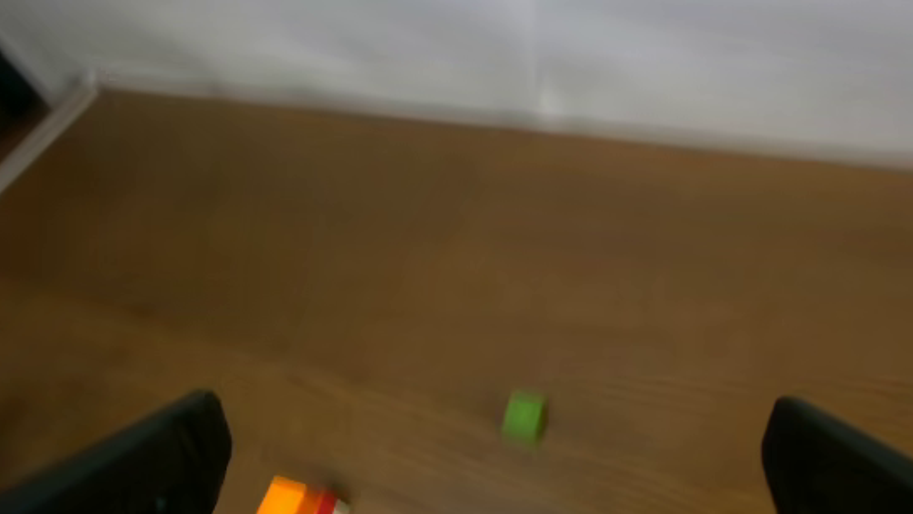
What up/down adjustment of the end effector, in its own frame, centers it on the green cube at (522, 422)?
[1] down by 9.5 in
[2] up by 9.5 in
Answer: [1]
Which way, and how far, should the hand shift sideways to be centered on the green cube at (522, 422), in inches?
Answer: Right by 0.7 in.
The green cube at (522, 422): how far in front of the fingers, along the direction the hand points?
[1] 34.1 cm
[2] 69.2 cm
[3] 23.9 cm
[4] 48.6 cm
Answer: [3]
